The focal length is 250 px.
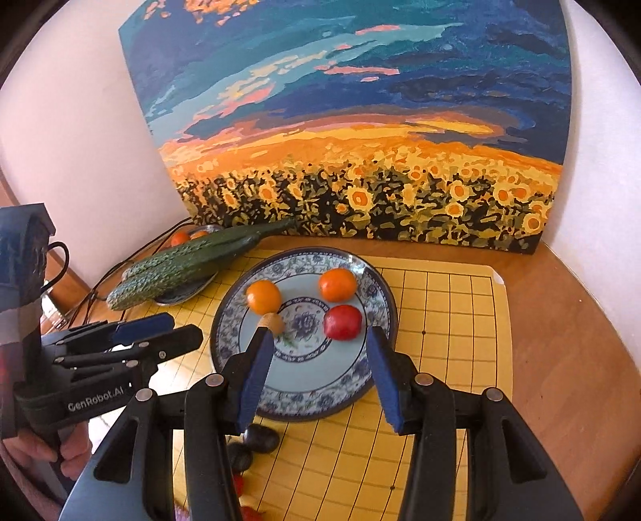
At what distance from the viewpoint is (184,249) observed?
0.913 feet

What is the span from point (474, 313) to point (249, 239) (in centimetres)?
24.1

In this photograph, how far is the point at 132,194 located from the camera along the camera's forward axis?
0.33 meters

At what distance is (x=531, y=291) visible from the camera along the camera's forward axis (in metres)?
0.19

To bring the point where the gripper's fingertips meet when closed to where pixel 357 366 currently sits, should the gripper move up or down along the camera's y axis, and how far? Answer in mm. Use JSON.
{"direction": "down", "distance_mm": 42}

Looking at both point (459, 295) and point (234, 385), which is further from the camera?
point (459, 295)

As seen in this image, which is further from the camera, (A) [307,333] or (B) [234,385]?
(A) [307,333]

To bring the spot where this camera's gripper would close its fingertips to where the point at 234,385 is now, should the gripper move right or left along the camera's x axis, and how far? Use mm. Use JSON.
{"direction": "left", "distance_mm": 31}

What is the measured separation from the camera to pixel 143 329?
0.15 m

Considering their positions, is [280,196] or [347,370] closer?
[347,370]

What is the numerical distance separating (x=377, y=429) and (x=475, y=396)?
118 millimetres

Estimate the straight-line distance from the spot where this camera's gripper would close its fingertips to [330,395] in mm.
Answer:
76

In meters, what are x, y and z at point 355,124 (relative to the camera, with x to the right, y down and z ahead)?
(0.030, -0.129, 0.192)

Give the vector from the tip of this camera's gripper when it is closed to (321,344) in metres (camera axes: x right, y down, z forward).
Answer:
(-0.001, 0.030, 0.079)

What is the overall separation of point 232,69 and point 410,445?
0.36 metres

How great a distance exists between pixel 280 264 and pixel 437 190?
0.597ft

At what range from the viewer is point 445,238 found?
0.25m

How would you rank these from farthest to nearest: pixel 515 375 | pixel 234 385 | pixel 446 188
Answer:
pixel 446 188
pixel 515 375
pixel 234 385

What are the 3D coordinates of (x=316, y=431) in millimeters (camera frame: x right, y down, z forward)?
(-4, 129, 164)

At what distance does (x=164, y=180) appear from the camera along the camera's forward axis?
13.74 inches

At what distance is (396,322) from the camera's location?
18.8cm

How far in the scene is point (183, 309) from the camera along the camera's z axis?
0.909 feet

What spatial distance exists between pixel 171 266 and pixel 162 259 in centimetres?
4.1

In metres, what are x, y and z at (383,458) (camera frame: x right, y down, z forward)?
(0.046, 0.141, 0.139)

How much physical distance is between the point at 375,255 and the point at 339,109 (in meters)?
0.16

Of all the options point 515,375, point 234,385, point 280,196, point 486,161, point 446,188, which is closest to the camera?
point 234,385

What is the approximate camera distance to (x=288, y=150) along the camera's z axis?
0.759 feet
